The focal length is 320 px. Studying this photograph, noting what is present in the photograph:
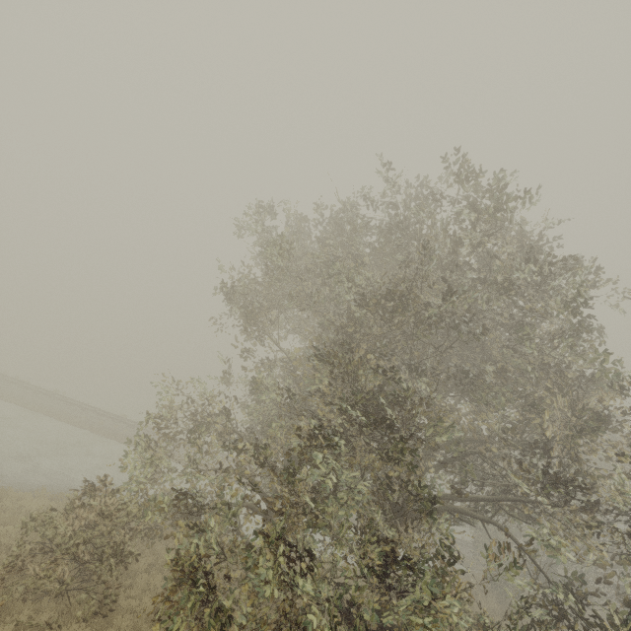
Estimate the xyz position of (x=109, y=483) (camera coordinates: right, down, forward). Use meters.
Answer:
(-6.03, 4.93, 9.25)

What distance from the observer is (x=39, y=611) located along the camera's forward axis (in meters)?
8.29

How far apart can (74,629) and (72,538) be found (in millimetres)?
2072

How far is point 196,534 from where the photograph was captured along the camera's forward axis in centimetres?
709

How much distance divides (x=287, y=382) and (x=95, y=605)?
817cm

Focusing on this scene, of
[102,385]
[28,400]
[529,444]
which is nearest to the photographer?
[529,444]

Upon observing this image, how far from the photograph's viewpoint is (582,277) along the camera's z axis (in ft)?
19.7

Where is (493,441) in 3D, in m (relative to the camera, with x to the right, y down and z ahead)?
(5.85, 4.13, 10.37)

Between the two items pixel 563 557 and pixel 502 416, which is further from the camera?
pixel 502 416

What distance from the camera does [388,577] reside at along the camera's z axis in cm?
612

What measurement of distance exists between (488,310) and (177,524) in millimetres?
9743

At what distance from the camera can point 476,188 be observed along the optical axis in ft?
27.5

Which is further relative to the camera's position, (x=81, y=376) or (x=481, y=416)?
(x=81, y=376)

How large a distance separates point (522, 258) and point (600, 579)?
857 centimetres

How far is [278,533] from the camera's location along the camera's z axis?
6012 mm

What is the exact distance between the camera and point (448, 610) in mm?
5859

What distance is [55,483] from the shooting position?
50.6 ft

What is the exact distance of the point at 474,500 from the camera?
9.19 metres

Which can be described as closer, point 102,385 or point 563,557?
point 563,557

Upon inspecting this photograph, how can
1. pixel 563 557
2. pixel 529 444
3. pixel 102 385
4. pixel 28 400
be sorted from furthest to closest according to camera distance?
pixel 102 385, pixel 28 400, pixel 529 444, pixel 563 557

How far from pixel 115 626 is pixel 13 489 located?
25.8 ft

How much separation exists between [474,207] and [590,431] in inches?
245
